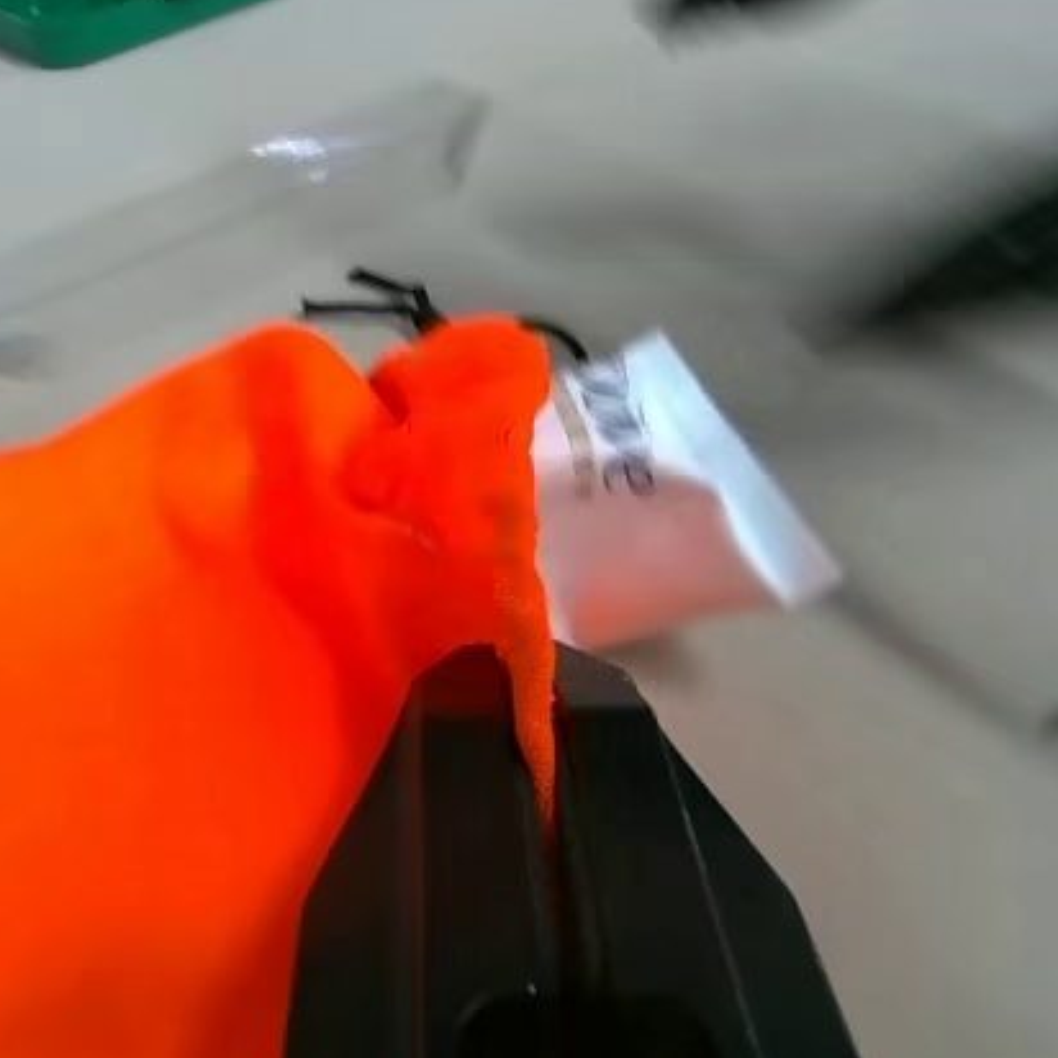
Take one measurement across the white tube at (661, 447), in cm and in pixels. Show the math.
Physical size: about 3.9 cm
Edge pixels: (638, 341), (700, 619)
Size in the image = sqrt((700 - 638)^2 + (619 - 341)^2) = 285 px
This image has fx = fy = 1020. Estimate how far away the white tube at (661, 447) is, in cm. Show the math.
Depth = focal length * physical size / size in the image = 1020 * 3.9 / 285 = 14.0 cm
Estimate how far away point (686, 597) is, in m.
0.131
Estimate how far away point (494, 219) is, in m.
0.241
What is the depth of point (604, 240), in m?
0.230
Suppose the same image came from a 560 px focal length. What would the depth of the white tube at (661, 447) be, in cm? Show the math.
Depth = focal length * physical size / size in the image = 560 * 3.9 / 285 = 7.7 cm
